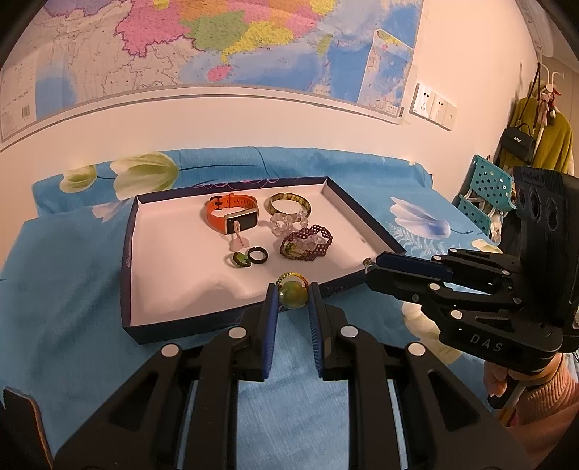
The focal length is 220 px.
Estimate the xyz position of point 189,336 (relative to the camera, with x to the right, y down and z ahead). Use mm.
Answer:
(-84, 85, 156)

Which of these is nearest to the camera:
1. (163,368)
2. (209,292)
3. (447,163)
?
(163,368)

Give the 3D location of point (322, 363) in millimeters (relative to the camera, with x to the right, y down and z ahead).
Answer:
(11, 46, 69)

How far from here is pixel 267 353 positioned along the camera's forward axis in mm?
73

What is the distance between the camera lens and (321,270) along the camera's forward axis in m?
0.241

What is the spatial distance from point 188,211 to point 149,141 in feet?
0.523

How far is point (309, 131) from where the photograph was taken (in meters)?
0.403

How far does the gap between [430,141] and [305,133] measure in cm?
43.6

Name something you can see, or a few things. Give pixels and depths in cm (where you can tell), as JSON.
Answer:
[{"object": "green ring", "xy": [239, 260]}, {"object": "black ring", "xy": [258, 253]}, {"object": "maroon bead bracelet", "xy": [308, 242]}, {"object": "green-stone ring", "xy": [292, 294]}, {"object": "teal chair", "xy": [485, 195]}, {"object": "dark blue tray", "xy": [129, 253], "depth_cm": 17.5}]

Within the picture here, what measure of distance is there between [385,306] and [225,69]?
397 mm

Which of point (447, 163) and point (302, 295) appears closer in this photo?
point (302, 295)

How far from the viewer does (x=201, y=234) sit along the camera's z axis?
246 mm

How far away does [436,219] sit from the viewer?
0.395 meters

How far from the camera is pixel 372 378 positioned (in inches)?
2.14

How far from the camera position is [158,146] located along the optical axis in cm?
30.4

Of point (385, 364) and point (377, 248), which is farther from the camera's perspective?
point (377, 248)

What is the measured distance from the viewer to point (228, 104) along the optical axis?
31.2cm

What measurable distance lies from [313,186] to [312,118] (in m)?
0.145
